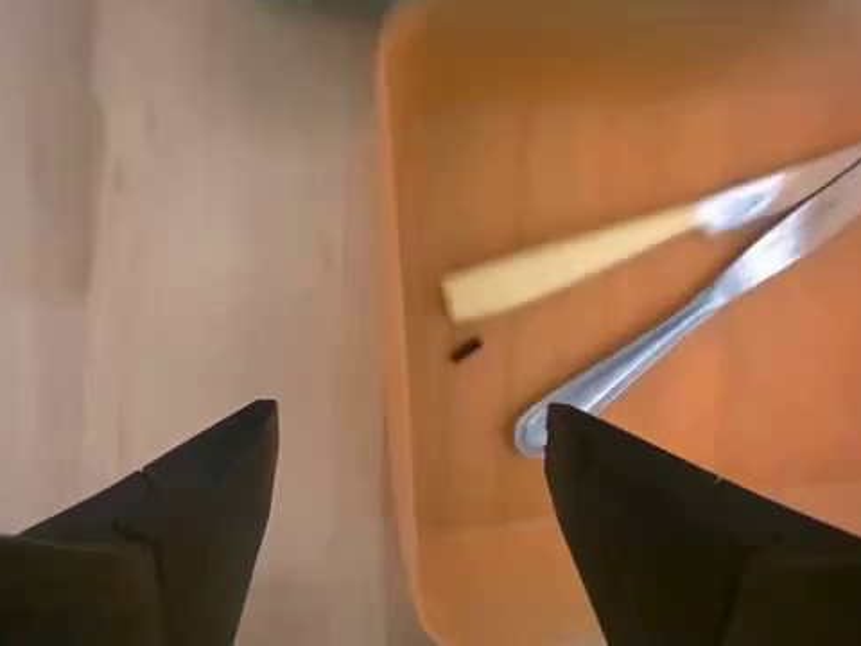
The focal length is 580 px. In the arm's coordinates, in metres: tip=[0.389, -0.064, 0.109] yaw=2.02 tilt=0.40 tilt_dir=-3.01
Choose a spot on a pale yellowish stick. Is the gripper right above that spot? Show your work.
Pale yellowish stick: at (585, 261)
Where the gripper would land: (352, 380)
Error right in the image ≈ 0.094 m
Error up in the image ≈ 0.047 m
Image right, in the arm's axes = (cos(yaw), sin(yaw)) = (cos(2.02), sin(2.02)) = (-0.434, 0.901)
Image up, in the arm's axes = (-sin(yaw), cos(yaw)) = (-0.901, -0.434)
Move = error right * image right + error up * image up = 0.094 * (-0.434, 0.901) + 0.047 * (-0.901, -0.434) = (-0.083, 0.064) m
Goal = tip + move = (0.389, -0.064) + (-0.083, 0.064) = (0.306, 0.000) m
Distance to move = sqrt((-0.083)^2 + 0.064^2) = 0.105 m
Lined up (within 0.02 m)? 0.105 >= 0.02, so no
